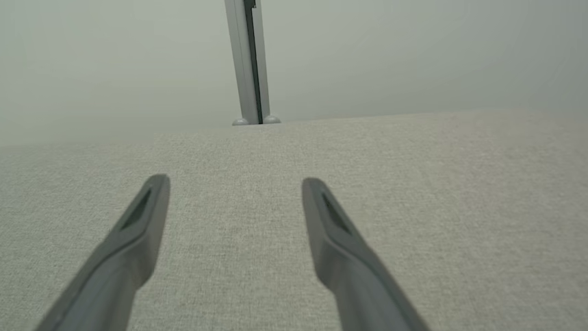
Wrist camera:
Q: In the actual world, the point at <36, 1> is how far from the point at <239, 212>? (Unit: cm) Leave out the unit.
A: 69
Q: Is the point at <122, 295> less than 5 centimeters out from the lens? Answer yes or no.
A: No.
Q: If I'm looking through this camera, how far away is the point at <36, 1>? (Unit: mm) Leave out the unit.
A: 604
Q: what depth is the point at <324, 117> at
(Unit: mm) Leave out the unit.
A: 744
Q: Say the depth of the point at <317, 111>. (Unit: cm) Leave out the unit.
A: 74
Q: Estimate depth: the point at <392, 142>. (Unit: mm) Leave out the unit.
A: 387
